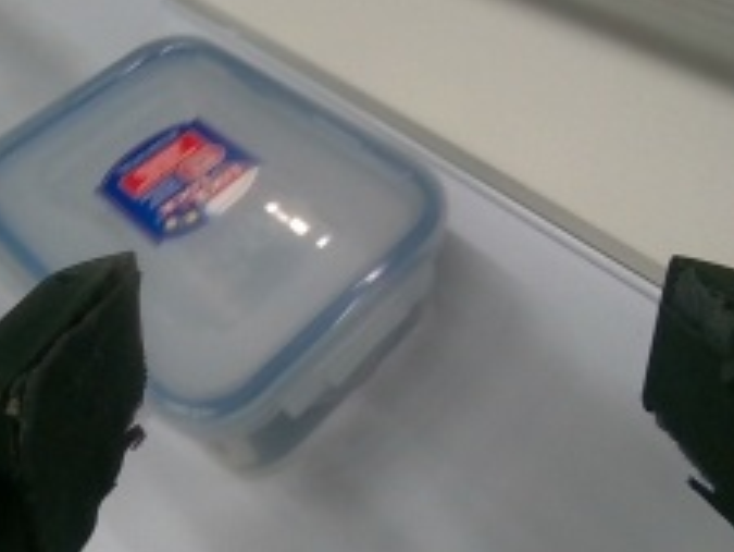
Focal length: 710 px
box pixel ... x=197, y=253
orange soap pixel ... no orange soap visible
